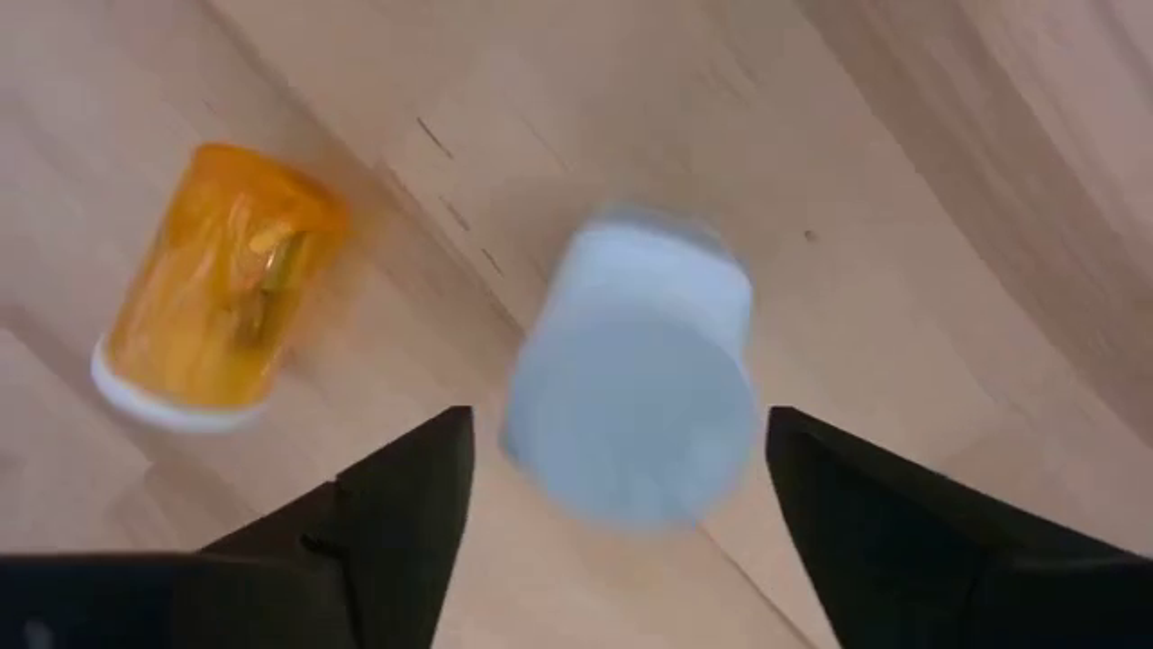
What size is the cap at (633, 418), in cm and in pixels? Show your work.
Physical size ≈ 4.0 cm
Edges: (512, 381), (749, 455)
Apparent size = √((749 − 512)² + (455 − 381)²) = 248 px
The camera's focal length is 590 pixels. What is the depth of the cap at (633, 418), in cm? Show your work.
Depth = focal length × physical size ÷ apparent size = 590 × 4.0 ÷ 248 = 9.5 cm
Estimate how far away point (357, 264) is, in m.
0.179
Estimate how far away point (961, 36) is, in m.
0.140
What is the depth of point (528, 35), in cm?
15.2
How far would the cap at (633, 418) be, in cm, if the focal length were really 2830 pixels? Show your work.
Depth = focal length × physical size ÷ apparent size = 2830 × 4.0 ÷ 248 = 45.6 cm
